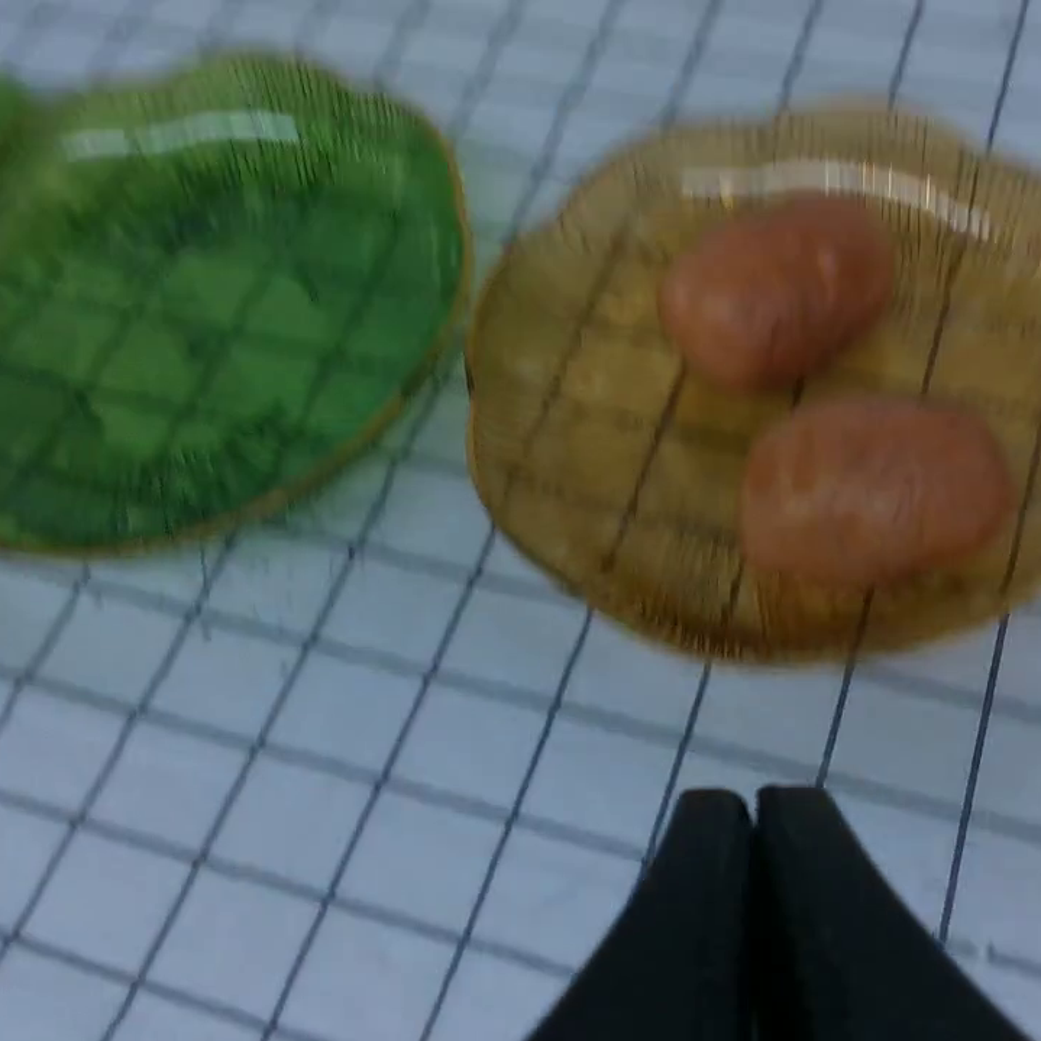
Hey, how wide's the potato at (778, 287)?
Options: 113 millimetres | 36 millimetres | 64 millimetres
64 millimetres
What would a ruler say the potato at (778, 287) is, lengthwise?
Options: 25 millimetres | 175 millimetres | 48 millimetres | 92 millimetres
92 millimetres
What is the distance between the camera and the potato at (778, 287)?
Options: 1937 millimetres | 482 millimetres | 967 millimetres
482 millimetres
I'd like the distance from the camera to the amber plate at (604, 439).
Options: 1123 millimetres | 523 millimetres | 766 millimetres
523 millimetres
